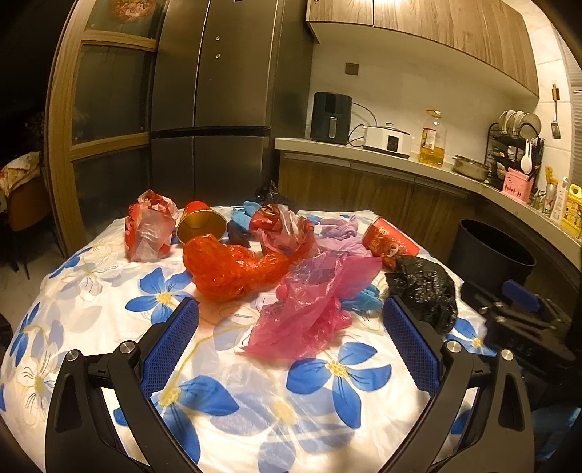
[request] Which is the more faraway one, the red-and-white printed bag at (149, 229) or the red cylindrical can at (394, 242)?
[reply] red cylindrical can
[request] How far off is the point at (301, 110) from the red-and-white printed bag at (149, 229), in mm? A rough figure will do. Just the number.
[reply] 1246
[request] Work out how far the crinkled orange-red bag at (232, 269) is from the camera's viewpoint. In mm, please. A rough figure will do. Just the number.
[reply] 212
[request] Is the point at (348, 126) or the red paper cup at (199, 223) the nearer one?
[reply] red paper cup at (199, 223)
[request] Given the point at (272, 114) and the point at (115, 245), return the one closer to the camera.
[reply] point at (115, 245)
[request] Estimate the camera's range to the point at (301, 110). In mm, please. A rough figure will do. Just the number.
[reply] 1208
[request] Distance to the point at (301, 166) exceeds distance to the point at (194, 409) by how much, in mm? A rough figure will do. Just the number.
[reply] 841
